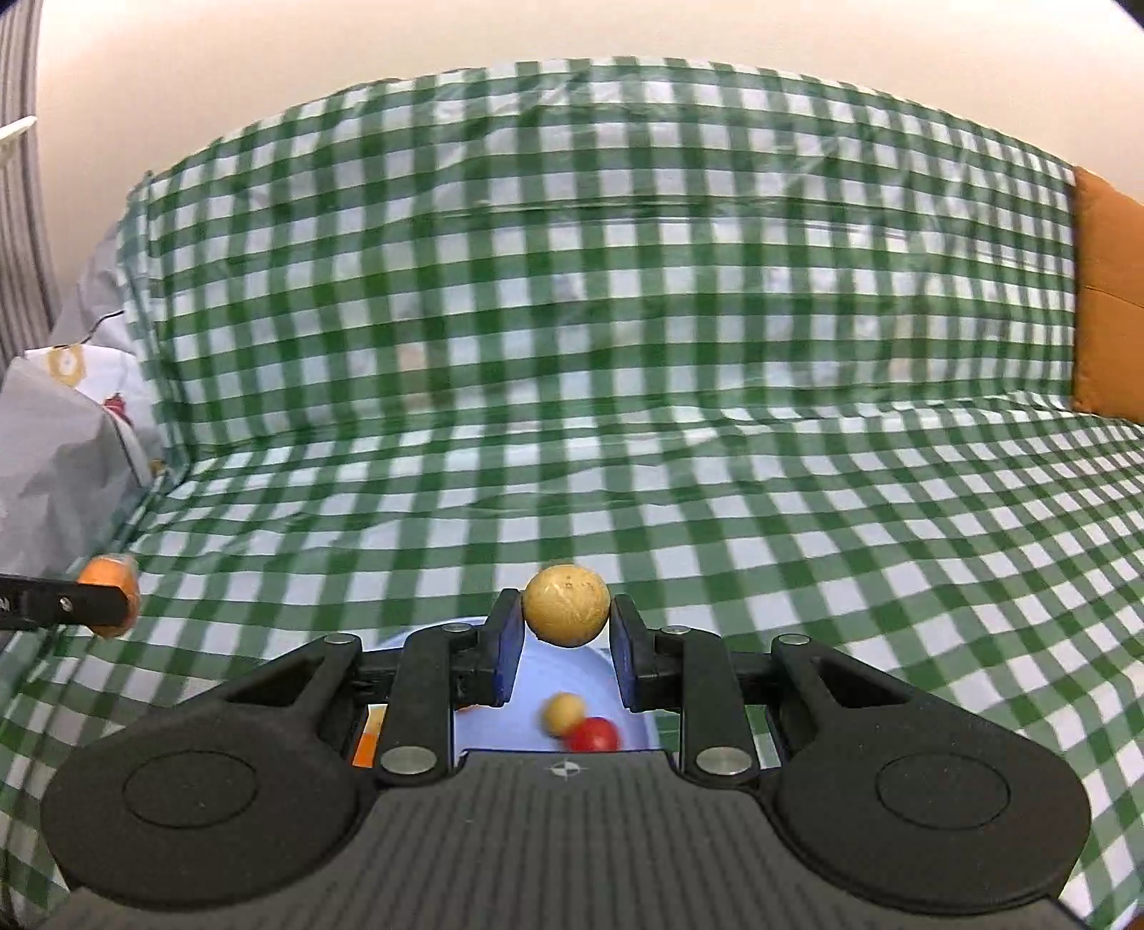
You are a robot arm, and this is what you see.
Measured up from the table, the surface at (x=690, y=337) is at 78 millimeters.
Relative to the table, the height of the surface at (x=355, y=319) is 133 millimeters.
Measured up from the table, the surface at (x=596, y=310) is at 112 millimeters.
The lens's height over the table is 297 millimeters.
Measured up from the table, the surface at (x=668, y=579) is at 0 millimeters.
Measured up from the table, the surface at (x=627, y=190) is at 246 millimeters.
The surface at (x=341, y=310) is 147 millimeters above the table.
